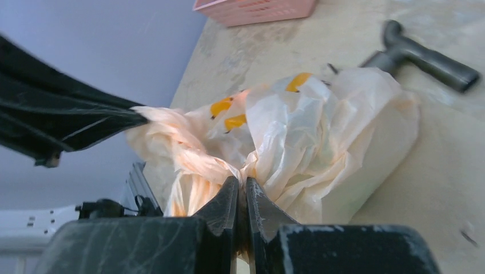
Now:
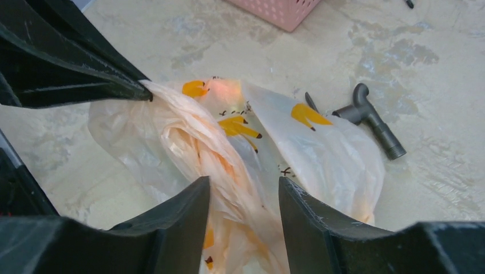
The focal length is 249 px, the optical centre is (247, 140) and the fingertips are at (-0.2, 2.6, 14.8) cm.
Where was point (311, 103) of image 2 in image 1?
[338, 71]
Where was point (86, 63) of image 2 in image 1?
[76, 106]
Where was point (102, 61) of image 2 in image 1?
[91, 103]
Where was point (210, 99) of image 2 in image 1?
[233, 107]
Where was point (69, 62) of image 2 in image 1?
[60, 109]
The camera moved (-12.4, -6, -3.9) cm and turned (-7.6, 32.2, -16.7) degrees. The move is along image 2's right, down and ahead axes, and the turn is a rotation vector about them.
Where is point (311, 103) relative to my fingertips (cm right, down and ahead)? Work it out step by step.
Match in image 1: (338, 71)
Lens distortion: small
Corrected for the turn = (338, 71) rotated by (7.6, -32.2, 16.7) degrees = (217, 48)
Parallax in x = 217 - 311 = -94 px
Pixels from centre = 217 - 247 = -30 px
Depth = (focal length * move right - pixels from centre * move ahead) / parallax = (249 * (-12.4) - (-30) * (-3.9)) / (-94) = (-3087.6 - 117) / (-94) = -3204.6 / (-94) = 34.1 cm
Right of the camera ≈ 8.9 cm
Down from the camera ≈ -5.2 cm
Offset = (right, down, depth) - fingertips = (8.9, -5.2, 34.1) - (-0.2, 2.6, 14.8) = (9.1, -7.8, 19.3) cm
Between the fingers? no
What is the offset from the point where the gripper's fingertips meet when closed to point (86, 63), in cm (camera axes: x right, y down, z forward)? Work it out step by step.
Match in image 1: (76, 106)
Lens distortion: small
Corrected for the turn = (76, 106) rotated by (7.6, -32.2, 16.7) degrees = (-303, -127)
Parallax in x = -303 - 86 = -389 px
Pixels from centre = -303 - 247 = -550 px
Depth = (focal length * move right - pixels from centre * move ahead) / parallax = (249 * (-12.4) - (-550) * (-3.9)) / (-389) = (-3087.6 - 2145) / (-389) = -5232.6 / (-389) = 13.5 cm
Right of the camera = (x - centre x) * depth / focal length = (86 - 247) * 13.5 / 249 = -8.7 cm
Down from the camera = (y - centre y) * depth / focal length = (63 - 140) * 13.5 / 249 = -4.2 cm
Offset = (right, down, depth) - fingertips = (-8.7, -4.2, 13.5) - (-0.2, 2.6, 14.8) = (-8.5, -6.8, -1.3) cm
Between the fingers? no
